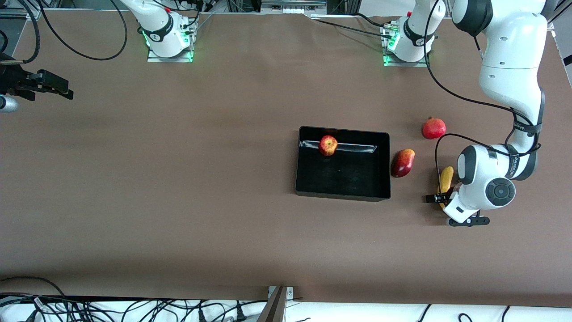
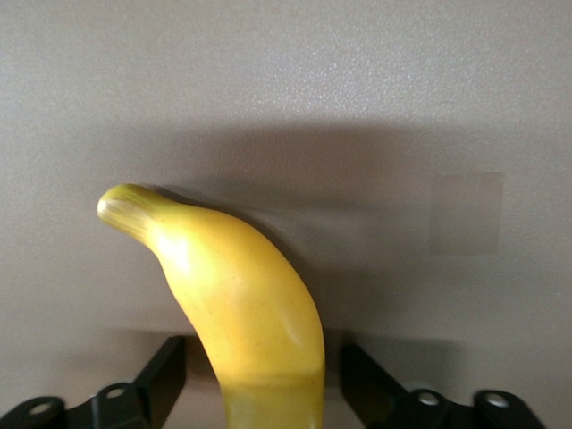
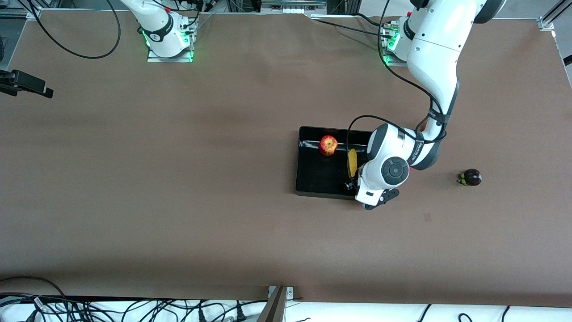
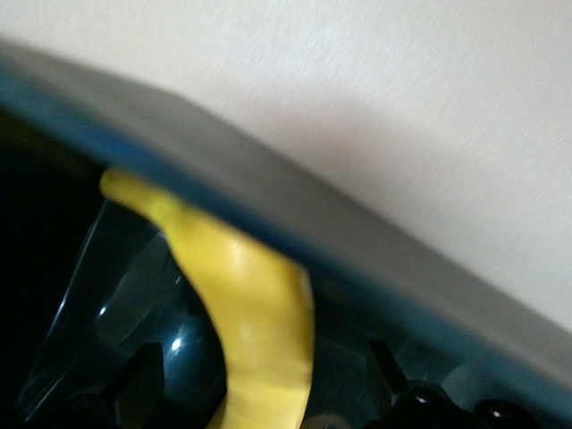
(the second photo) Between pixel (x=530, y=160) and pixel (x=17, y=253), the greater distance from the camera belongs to pixel (x=17, y=253).
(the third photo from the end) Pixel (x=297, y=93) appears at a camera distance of 0.114m.
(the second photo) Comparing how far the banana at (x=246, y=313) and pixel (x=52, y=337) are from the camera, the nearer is the banana at (x=246, y=313).
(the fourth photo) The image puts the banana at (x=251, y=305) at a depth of 0.124m.
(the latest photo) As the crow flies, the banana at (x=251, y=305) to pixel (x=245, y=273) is 0.012m.
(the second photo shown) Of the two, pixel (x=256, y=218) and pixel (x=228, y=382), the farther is pixel (x=256, y=218).
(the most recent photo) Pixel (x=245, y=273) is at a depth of 0.121m.
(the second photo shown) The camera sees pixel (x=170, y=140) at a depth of 0.123m.
